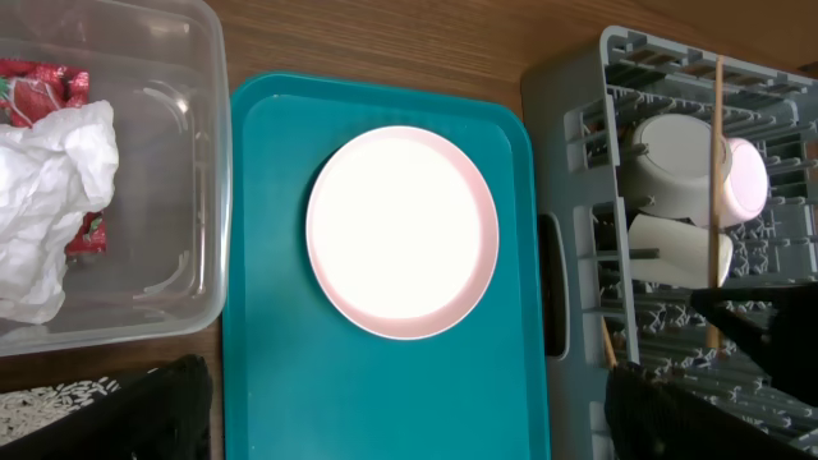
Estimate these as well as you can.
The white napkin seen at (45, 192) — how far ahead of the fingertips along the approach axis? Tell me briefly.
141 millimetres in the pointing direction.
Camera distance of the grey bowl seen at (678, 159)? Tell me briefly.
Around 417 millimetres.
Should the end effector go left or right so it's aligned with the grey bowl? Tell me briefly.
Should be right.
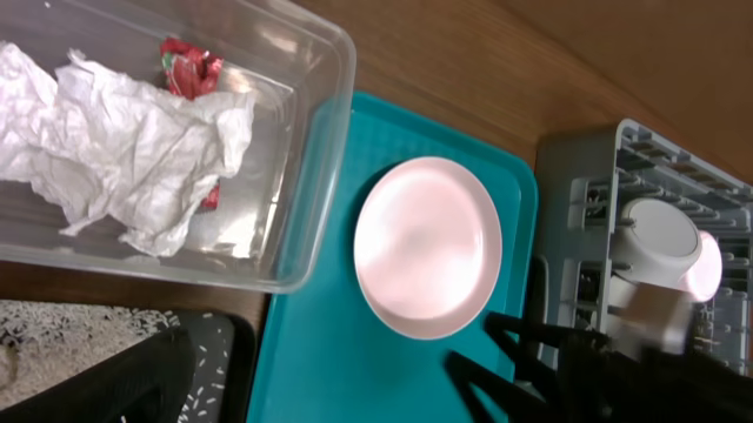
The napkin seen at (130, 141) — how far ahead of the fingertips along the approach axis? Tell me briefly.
177 millimetres in the pointing direction.
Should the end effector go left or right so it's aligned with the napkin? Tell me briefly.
Should be left.
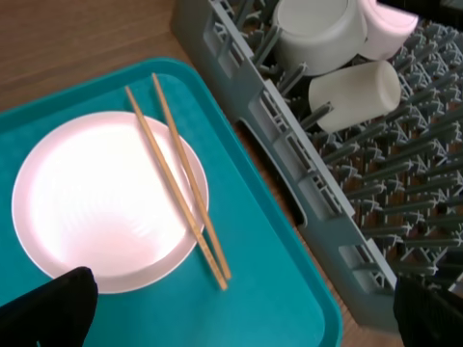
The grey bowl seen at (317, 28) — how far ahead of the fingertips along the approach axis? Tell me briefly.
309 millimetres in the pointing direction.
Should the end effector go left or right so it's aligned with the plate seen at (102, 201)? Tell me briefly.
Should be left.
